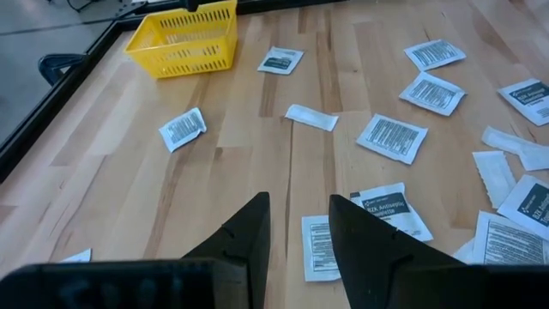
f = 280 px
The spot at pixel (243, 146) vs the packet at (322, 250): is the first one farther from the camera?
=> Yes.
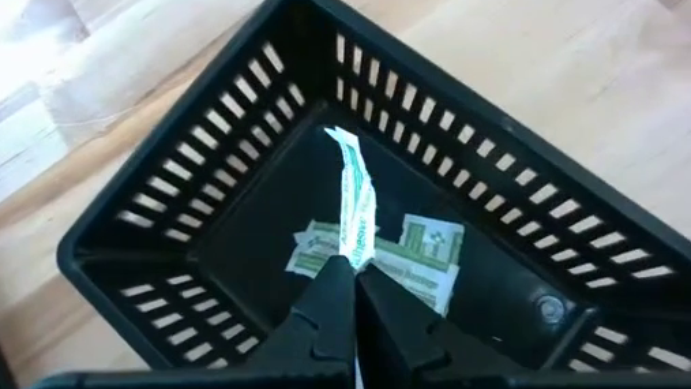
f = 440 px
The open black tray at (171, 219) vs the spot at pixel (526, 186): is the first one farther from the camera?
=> Yes.
